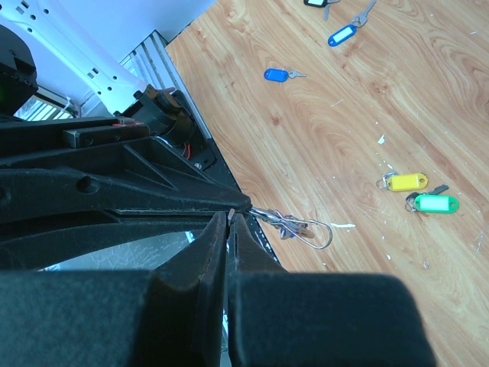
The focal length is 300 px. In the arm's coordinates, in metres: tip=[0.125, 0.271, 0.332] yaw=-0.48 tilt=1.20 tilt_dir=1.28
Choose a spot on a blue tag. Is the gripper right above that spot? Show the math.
Blue tag: pixel (279, 76)
Where the gripper would land: (331, 253)
Error right in the picture ≈ -0.065 m
Error up in the picture ≈ 0.311 m
Picture right, in the arm's axes = (cos(yaw), sin(yaw)) = (cos(-0.48), sin(-0.48)) = (0.887, -0.462)
Picture up, in the arm's axes = (-sin(yaw), cos(yaw)) = (0.462, 0.887)
Move = error right × picture right + error up × picture up = -0.065 × (0.887, -0.462) + 0.311 × (0.462, 0.887) = (0.086, 0.306) m
Target = tip + move = (0.125, 0.271) + (0.086, 0.306) = (0.211, 0.577) m
Distance to move = √(0.086² + 0.306²) = 0.318 m
Lined up (within 0.02 m)? 0.318 ≥ 0.02, so no
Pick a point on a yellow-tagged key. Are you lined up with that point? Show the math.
Yellow-tagged key: pixel (415, 181)
Where the gripper would land: (331, 253)
Error right in the picture ≈ 0.119 m
Error up in the picture ≈ 0.091 m
Picture right, in the arm's axes = (cos(yaw), sin(yaw)) = (cos(-0.48), sin(-0.48)) = (0.887, -0.462)
Picture up, in the arm's axes = (-sin(yaw), cos(yaw)) = (0.462, 0.887)
Move = error right × picture right + error up × picture up = 0.119 × (0.887, -0.462) + 0.091 × (0.462, 0.887) = (0.148, 0.026) m
Target = tip + move = (0.125, 0.271) + (0.148, 0.026) = (0.273, 0.297) m
Distance to move = √(0.148² + 0.026²) = 0.150 m
Lined up (within 0.02 m)? 0.150 ≥ 0.02, so no
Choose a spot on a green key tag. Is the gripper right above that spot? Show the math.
Green key tag: pixel (425, 202)
Where the gripper would land: (331, 253)
Error right in the picture ≈ 0.126 m
Error up in the picture ≈ 0.061 m
Picture right, in the arm's axes = (cos(yaw), sin(yaw)) = (cos(-0.48), sin(-0.48)) = (0.887, -0.462)
Picture up, in the arm's axes = (-sin(yaw), cos(yaw)) = (0.462, 0.887)
Move = error right × picture right + error up × picture up = 0.126 × (0.887, -0.462) + 0.061 × (0.462, 0.887) = (0.140, -0.004) m
Target = tip + move = (0.125, 0.271) + (0.140, -0.004) = (0.265, 0.267) m
Distance to move = √(0.140² + (-0.004)²) = 0.140 m
Lined up (within 0.02 m)? 0.140 ≥ 0.02, so no
